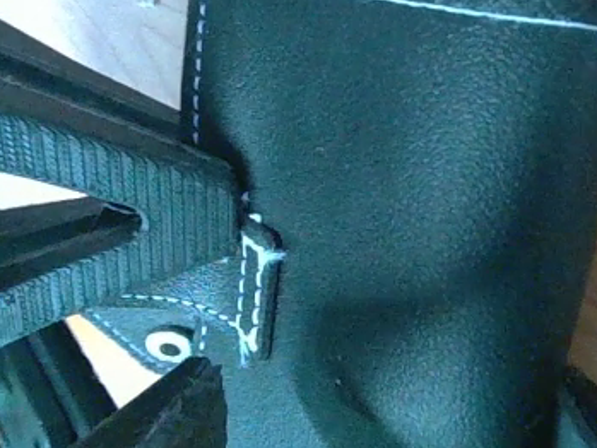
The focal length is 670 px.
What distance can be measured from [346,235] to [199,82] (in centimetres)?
3.7

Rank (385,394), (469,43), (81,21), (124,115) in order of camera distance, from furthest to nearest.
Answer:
(81,21), (124,115), (385,394), (469,43)

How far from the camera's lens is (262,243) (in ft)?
0.341

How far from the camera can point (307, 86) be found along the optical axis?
9.1cm

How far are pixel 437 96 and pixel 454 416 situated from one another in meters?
0.039

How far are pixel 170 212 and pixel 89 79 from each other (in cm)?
3.1

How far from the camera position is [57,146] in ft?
0.316

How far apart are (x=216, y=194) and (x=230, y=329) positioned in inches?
1.01

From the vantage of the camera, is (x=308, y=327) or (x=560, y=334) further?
(x=308, y=327)

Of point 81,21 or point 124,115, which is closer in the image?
point 124,115

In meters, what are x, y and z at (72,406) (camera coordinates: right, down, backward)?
(-0.085, 0.069, -0.275)

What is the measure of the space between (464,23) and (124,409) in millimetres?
56

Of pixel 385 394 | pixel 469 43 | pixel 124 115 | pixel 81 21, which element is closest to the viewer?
pixel 469 43

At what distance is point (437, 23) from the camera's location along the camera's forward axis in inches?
2.82

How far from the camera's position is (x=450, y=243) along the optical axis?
0.077m

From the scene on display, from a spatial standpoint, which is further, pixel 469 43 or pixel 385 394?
pixel 385 394

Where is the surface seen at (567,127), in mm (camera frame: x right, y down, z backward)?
(28, -10, -66)

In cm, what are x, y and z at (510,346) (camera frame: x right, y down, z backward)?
(2.5, 1.4, -7.7)

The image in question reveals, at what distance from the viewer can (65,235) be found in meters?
0.127

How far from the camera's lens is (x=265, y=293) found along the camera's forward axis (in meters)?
0.106

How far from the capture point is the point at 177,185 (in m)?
0.102

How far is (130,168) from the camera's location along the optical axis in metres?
0.099
